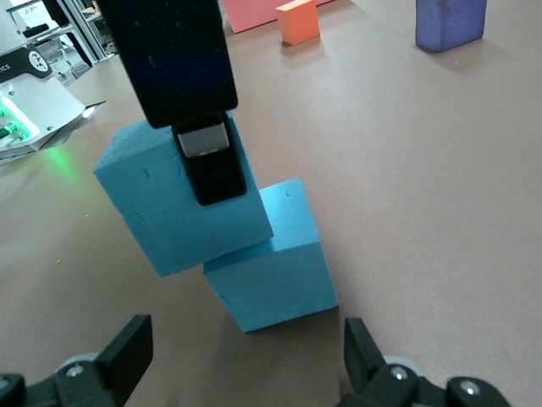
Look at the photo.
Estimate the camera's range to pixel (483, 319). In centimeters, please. Estimated at 16.9 cm.
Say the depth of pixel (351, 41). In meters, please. Roughly 0.550 m.
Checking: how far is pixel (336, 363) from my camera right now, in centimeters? 17.4 cm.
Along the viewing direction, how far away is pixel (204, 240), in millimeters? I'd estimate 153 mm.
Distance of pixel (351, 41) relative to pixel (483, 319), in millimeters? roughly 508 mm
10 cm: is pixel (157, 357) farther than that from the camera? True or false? True.
